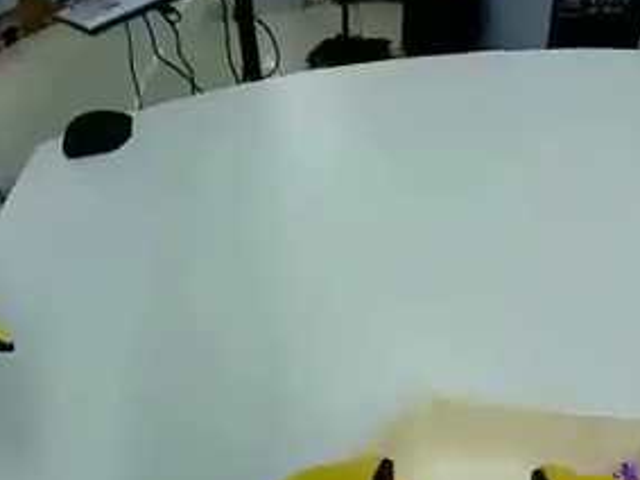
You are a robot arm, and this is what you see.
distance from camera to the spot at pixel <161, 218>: 0.388m
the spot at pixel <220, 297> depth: 0.310m
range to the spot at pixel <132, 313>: 0.310m
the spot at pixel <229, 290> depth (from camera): 0.314m
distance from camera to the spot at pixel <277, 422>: 0.236m
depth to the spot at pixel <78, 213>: 0.414m
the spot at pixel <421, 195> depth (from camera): 0.365m
